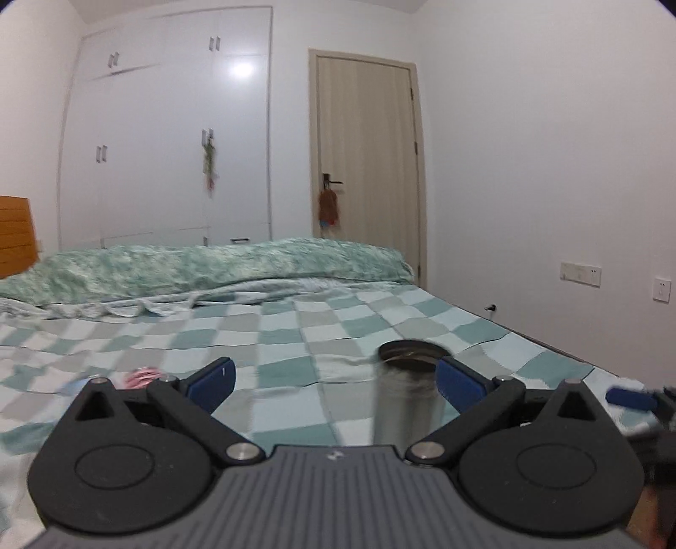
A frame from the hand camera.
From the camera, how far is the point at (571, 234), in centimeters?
~121.9 cm.
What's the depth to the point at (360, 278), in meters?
~1.103 m.
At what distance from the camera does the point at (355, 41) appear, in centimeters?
~207.7 cm.
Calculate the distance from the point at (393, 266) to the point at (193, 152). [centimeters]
~167.3 cm.
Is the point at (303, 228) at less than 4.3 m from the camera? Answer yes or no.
Yes.
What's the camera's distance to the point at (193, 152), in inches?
~76.2 in.
